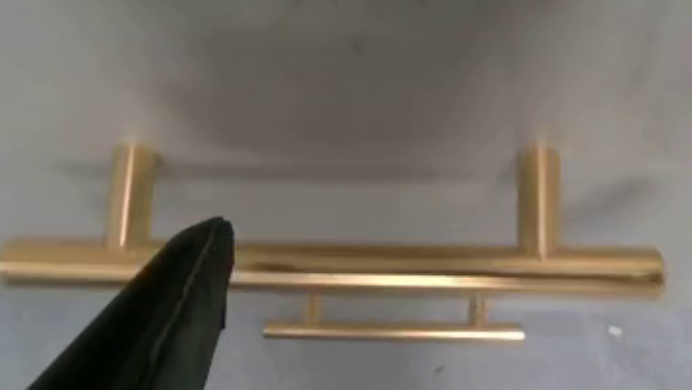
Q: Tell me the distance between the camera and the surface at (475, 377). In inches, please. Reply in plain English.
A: The image puts the surface at (475, 377) at a depth of 20.8 inches.
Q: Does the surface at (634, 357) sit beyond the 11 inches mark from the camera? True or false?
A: true
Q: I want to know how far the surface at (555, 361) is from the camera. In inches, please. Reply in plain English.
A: As far as I can tell, the surface at (555, 361) is 20.5 inches from the camera.
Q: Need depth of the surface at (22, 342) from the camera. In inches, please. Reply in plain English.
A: Relative to the camera, the surface at (22, 342) sits at a depth of 23.8 inches.
